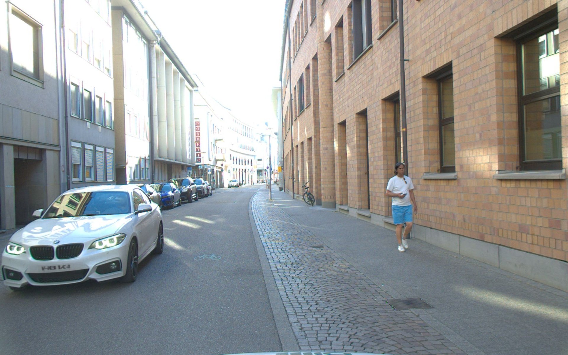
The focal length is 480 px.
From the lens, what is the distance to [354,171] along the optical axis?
17036 mm

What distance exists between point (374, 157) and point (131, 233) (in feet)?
29.4

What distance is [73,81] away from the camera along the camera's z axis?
20535 mm

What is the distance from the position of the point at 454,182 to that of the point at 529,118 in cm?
206

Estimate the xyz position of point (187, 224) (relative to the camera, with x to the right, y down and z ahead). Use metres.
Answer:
(-3.40, 1.58, 16.02)

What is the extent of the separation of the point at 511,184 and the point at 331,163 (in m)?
14.8

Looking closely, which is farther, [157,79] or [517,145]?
[157,79]

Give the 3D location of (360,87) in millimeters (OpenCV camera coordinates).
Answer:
(2378, -2734, 15783)

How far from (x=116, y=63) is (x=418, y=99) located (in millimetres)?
22920

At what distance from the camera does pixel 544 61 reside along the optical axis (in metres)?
7.54

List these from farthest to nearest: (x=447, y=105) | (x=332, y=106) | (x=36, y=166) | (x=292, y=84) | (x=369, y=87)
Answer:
1. (x=292, y=84)
2. (x=332, y=106)
3. (x=36, y=166)
4. (x=369, y=87)
5. (x=447, y=105)

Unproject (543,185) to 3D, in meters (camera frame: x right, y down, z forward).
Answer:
(3.47, 0.14, 6.51)

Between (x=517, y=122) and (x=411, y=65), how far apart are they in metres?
4.09

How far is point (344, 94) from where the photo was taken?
59.6 ft

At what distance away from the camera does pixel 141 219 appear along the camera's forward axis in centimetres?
797

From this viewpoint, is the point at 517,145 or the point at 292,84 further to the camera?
the point at 292,84

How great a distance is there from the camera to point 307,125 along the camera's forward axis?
26.9m

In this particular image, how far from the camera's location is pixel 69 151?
777 inches

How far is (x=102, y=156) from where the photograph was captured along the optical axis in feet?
79.5

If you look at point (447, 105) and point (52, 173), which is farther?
point (52, 173)

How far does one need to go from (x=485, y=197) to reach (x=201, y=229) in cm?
862

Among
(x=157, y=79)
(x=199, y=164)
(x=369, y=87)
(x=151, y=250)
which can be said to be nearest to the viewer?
(x=151, y=250)

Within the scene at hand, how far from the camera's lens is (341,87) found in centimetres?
1860
